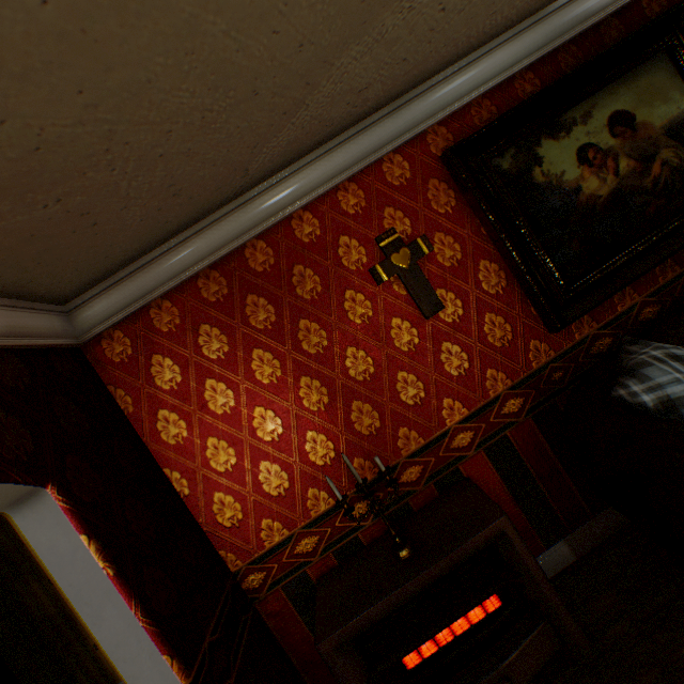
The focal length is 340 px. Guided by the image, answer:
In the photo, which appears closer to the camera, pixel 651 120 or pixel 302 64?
pixel 302 64

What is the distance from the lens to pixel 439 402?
90.4 inches

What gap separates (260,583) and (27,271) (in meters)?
2.21

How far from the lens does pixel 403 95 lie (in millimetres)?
2146

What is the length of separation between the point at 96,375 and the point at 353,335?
1.64 meters

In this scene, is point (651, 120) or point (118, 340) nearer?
point (118, 340)

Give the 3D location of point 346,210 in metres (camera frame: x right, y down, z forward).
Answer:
(0.03, -0.87, 2.26)

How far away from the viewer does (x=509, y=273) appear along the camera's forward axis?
2318 millimetres

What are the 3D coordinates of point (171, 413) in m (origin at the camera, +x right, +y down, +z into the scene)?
(-1.10, 0.46, 2.20)

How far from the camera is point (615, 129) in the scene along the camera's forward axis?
2328 mm

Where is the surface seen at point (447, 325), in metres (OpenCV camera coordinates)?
(0.71, -0.11, 2.30)

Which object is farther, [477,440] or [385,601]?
[477,440]

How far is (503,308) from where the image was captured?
2.32 meters

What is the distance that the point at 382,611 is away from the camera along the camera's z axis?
1765mm

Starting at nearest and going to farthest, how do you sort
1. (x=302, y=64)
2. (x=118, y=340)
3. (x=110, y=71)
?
(x=110, y=71), (x=302, y=64), (x=118, y=340)

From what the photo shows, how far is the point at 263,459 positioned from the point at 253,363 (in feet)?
2.05

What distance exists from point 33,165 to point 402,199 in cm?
186

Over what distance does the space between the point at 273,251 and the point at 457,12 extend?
5.17 ft

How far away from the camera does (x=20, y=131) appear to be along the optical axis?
40.4 inches

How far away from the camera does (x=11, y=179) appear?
1143 millimetres

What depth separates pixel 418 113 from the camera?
7.30 feet

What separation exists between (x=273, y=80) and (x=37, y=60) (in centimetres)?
81

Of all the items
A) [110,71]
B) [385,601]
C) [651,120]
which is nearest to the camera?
[110,71]
